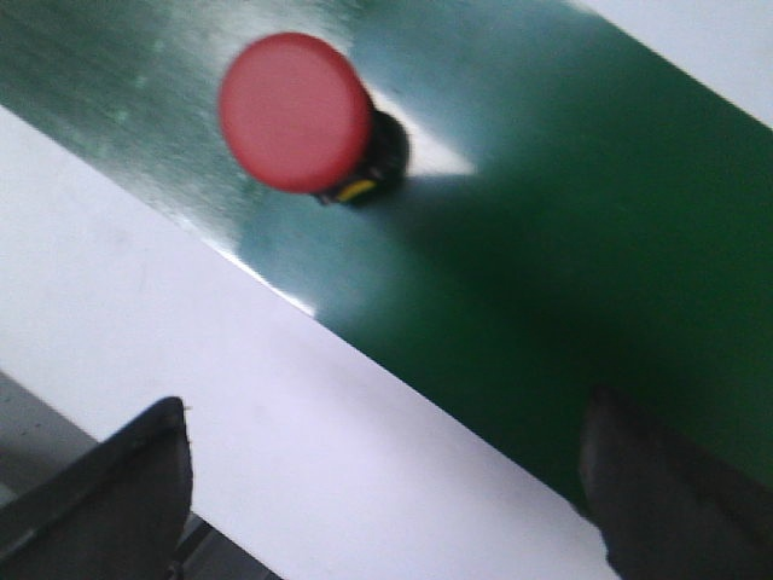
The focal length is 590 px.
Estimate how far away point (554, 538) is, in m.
0.302
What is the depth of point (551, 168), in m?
0.211
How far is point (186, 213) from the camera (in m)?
0.231
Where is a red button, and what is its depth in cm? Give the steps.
Position in the image: (296, 105)
Endpoints: (238, 56), (351, 170)
Size in pixels = sqrt((351 - 238)**2 + (170 - 56)**2) = 161 px
Actual size ~ 4.0 cm
Distance from the camera = focal length * actual size / size in pixels = 590 * 4.0 / 161 = 14.7 cm
